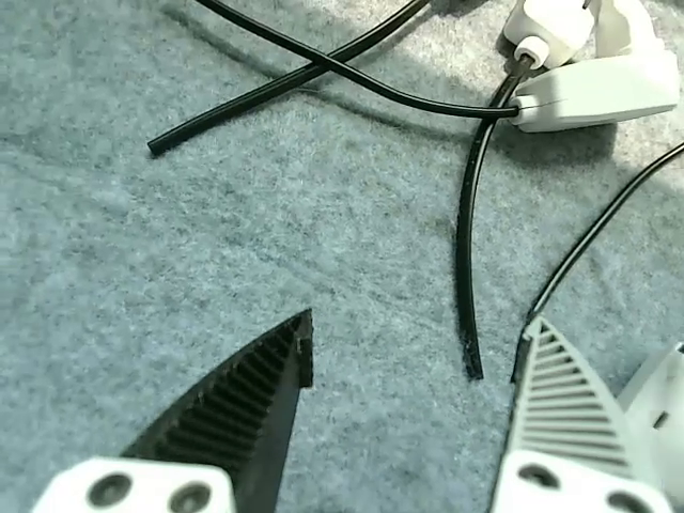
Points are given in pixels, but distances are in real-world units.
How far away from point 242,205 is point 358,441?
86 millimetres

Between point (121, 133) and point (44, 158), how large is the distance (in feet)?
0.08

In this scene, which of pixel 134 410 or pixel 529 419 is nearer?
pixel 529 419

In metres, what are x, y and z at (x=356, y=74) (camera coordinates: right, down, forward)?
(0.005, -0.064, 0.168)

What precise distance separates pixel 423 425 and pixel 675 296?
11.5cm

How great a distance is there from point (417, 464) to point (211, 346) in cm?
7.6

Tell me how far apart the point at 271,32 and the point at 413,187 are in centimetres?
7.3

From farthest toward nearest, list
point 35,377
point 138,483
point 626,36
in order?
point 626,36 > point 35,377 > point 138,483

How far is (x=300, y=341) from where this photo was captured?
11.9cm

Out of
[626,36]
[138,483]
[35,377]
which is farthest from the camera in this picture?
[626,36]

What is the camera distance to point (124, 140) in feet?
0.52

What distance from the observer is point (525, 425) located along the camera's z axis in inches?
3.47

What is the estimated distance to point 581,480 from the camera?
0.07 metres

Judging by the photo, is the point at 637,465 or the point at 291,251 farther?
the point at 291,251

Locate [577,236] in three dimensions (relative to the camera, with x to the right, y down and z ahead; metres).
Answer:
(0.090, -0.008, 0.185)

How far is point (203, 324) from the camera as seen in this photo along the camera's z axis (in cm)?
15.2

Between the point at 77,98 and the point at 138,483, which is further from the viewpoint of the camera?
the point at 77,98

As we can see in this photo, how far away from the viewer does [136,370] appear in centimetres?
14.5

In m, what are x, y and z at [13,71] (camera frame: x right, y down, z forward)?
(-0.106, -0.060, 0.155)

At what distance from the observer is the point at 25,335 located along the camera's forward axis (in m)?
0.14

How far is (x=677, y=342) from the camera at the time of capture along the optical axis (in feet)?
0.61

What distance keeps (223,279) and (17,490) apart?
8.1 cm

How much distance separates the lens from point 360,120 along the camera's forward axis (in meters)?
0.18
